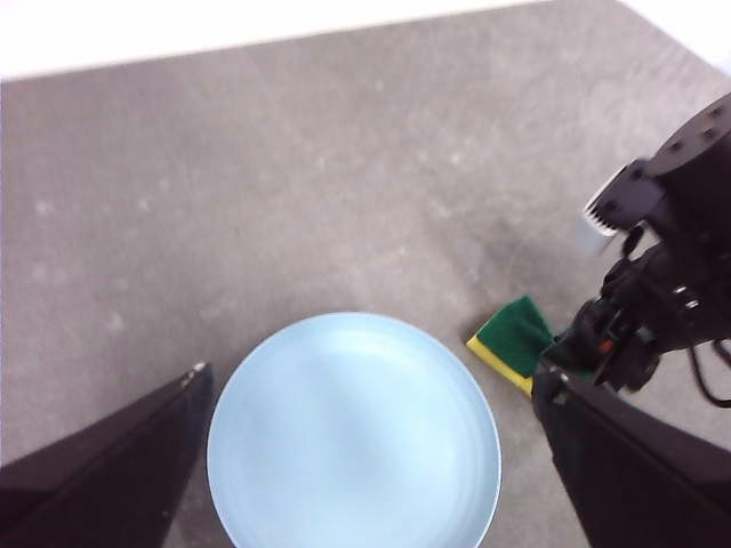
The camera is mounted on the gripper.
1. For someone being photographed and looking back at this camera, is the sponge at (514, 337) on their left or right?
left
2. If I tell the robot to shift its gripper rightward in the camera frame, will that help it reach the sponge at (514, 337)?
yes
